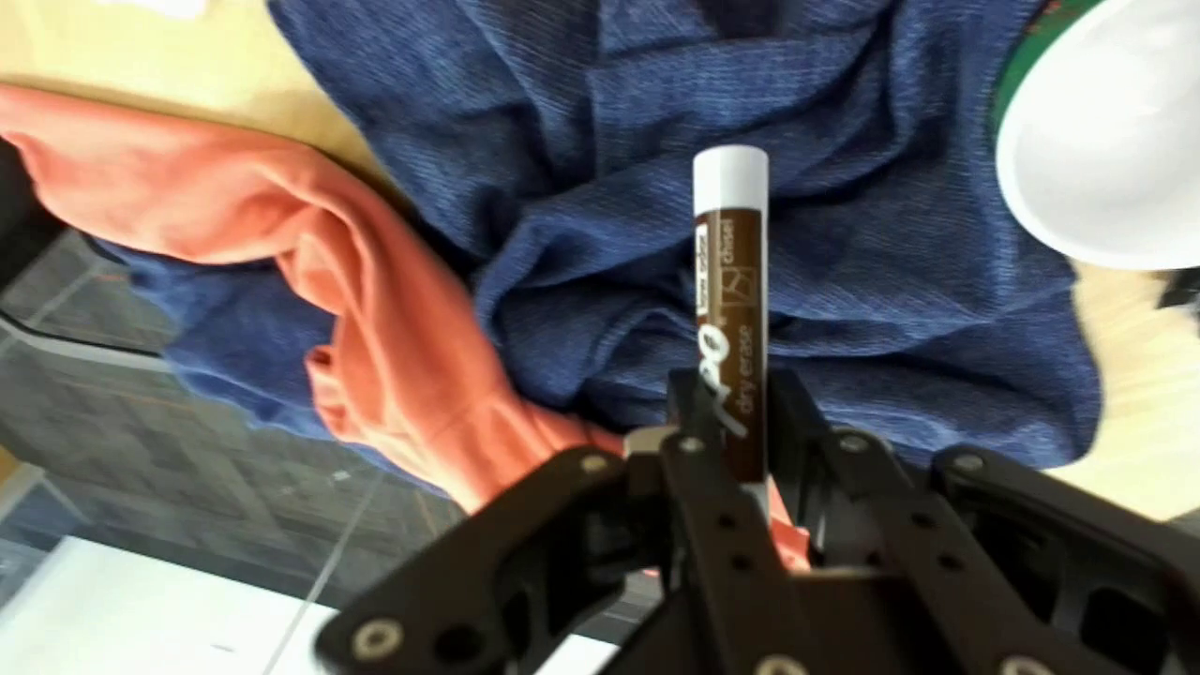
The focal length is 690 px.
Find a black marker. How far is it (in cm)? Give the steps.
Position in the image: (736, 290)
Opposite edges: (696, 315), (767, 315)
Size in pixels = 767 - 696 = 71 px
True size ~ 1.6 cm
Distance from the camera = focal length * true size / size in pixels = 690 * 1.6 / 71 = 15.5 cm
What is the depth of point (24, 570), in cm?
360.2
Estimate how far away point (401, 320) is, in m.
0.405
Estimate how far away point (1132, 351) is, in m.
0.404
